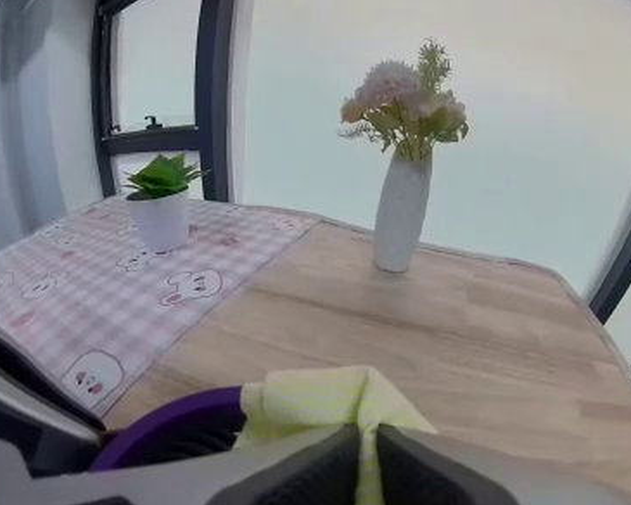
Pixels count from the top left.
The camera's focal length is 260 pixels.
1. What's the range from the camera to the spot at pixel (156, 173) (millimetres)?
401 mm
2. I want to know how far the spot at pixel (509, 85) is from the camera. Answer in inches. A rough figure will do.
25 in
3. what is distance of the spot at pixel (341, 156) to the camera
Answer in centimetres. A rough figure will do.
97 cm
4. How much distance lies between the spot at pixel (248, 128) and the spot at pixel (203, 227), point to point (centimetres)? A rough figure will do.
71 cm
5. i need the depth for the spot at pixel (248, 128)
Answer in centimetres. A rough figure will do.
109 cm
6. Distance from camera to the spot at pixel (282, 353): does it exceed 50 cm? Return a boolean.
false
